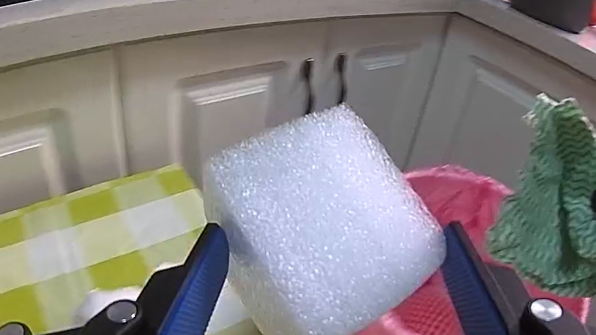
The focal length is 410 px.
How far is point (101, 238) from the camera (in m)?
0.350
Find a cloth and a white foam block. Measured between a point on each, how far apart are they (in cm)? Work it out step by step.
Cloth: pixel (570, 250), depth ≈ 22.4 cm
White foam block: pixel (334, 238), depth ≈ 10.3 cm
Difference in the image plane ≈ 15.9 cm
Depth difference = 22.4 − 10.3 = 12.1 cm
Straight-line distance = √(difference in the image plane² + depth difference²) = √(15.9² + 12.1²) = 20.0 cm
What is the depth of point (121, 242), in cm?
35.2
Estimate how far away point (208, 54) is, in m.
0.462
